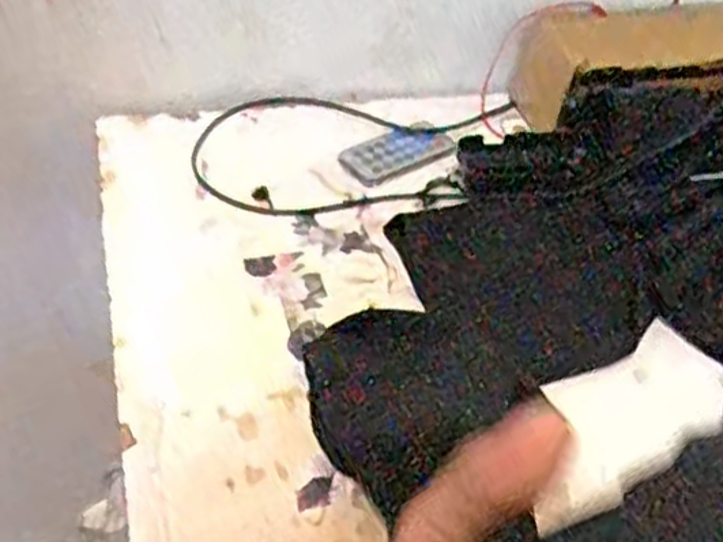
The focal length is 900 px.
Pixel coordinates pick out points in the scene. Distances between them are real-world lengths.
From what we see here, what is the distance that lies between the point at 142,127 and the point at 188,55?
2.68 inches

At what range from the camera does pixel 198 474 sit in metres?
0.450

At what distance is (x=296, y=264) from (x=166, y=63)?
0.162m

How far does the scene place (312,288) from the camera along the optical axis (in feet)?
1.810

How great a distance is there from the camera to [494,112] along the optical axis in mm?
684

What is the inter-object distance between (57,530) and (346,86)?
0.378 meters

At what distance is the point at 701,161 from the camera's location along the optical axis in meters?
0.614

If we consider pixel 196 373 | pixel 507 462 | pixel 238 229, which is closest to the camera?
pixel 507 462

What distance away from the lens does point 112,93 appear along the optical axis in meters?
0.608

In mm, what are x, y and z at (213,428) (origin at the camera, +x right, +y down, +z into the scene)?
(-77, 81, 471)

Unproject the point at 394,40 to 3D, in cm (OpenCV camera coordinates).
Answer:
(2.4, -16.7, 65.2)

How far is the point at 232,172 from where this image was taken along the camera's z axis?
616 millimetres

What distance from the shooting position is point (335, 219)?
0.590m

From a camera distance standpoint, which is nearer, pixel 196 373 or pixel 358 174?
pixel 196 373

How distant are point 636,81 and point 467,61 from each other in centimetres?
13.2

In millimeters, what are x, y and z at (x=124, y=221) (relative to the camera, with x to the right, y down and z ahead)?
(-155, -32, 598)

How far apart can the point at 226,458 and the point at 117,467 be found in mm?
56

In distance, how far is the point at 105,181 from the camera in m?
0.610

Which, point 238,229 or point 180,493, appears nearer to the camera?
point 180,493

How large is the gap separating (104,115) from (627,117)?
35.7 centimetres

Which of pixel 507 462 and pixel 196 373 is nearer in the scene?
pixel 507 462

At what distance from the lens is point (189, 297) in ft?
1.769

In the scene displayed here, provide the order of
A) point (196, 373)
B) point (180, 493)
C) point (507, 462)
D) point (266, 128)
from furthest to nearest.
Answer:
point (266, 128), point (196, 373), point (180, 493), point (507, 462)
